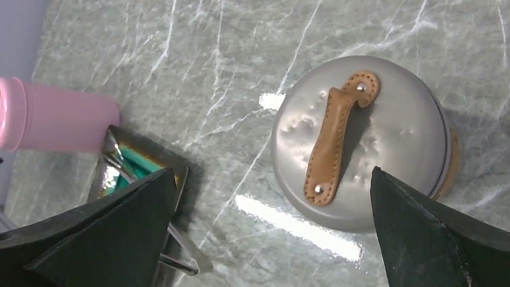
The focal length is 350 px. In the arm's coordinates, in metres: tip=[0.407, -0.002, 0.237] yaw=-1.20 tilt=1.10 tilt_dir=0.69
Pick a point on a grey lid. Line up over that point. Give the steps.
Grey lid: at (397, 135)
Where the gripper would land: (327, 177)
Offset right in the picture ≈ 0.038 m
Offset up in the picture ≈ 0.023 m
Picture right, in the arm's axes = (cos(yaw), sin(yaw)) = (cos(-1.20), sin(-1.20)) = (0.362, -0.932)
Picture up, in the arm's axes = (-sin(yaw), cos(yaw)) = (0.932, 0.362)
Move = offset right * picture right + offset up * picture up = 0.038 * (0.362, -0.932) + 0.023 * (0.932, 0.362) = (0.035, -0.027) m
New position = tip + move = (0.407, -0.002) + (0.035, -0.027) = (0.442, -0.029) m
Length of the move = sqrt(0.035^2 + (-0.027)^2) = 0.044 m
Lined up before moving (within 0.02 m)? 0.044 >= 0.02, so no
